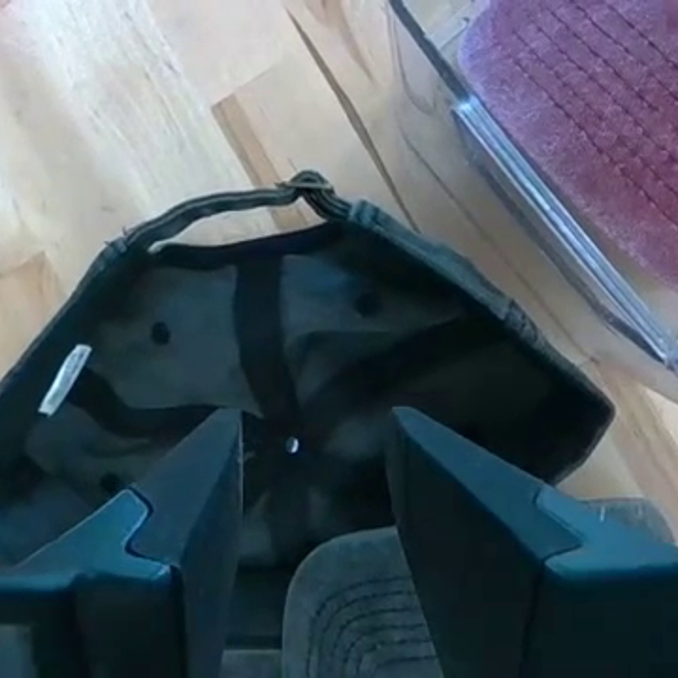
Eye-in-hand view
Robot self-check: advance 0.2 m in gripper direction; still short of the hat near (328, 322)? Nope
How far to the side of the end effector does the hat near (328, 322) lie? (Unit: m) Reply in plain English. From here, 0.012 m right.
